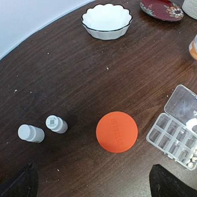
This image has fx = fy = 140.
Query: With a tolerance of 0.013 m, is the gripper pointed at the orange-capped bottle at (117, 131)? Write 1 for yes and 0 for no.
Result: 0
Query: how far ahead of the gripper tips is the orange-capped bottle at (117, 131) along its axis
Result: 2.8 in.
